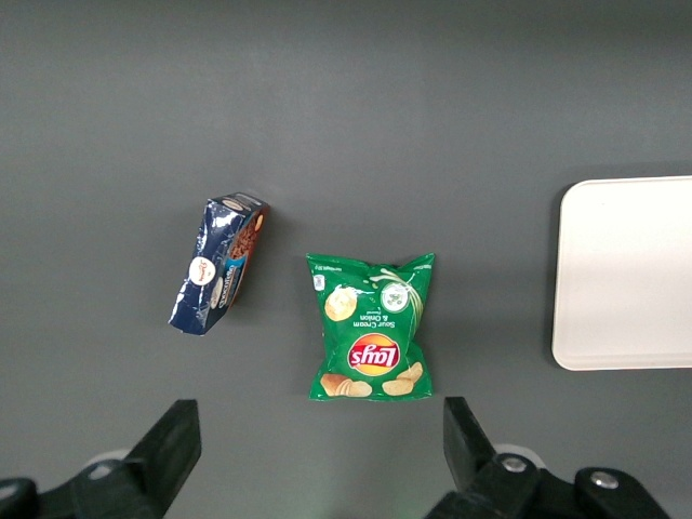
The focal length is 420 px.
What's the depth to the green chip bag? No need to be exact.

About 52 cm from the camera.

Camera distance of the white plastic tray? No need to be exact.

It's 56 cm away.

